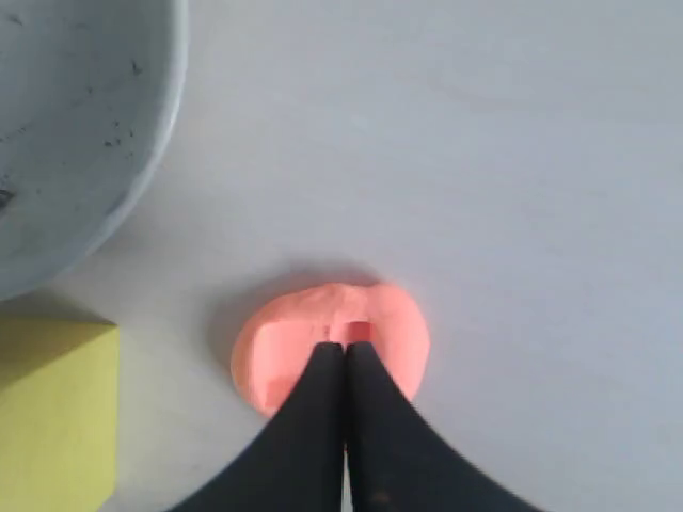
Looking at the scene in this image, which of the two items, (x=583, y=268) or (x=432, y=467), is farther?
(x=583, y=268)

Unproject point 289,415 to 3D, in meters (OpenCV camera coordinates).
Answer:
(-0.008, 0.029, 0.085)

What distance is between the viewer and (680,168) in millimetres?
161

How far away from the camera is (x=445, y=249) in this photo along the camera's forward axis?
171 mm

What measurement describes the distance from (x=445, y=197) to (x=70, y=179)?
4.72 inches

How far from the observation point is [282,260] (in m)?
0.177

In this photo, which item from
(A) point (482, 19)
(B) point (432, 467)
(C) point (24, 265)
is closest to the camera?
(B) point (432, 467)

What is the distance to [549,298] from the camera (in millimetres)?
169

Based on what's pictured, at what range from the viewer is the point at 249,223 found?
0.579ft

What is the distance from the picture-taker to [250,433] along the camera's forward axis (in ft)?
0.602

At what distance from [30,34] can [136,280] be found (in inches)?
3.34

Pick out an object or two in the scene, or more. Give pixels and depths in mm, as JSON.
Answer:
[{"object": "clay", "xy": [390, 332], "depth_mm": 162}]

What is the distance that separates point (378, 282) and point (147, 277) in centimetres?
7.9

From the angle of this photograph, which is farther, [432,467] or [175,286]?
[175,286]

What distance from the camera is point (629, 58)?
0.159m

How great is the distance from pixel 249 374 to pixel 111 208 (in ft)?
0.240

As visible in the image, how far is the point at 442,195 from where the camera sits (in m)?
0.169

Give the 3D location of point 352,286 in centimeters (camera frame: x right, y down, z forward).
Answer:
(0.4, 1.6, 16.7)
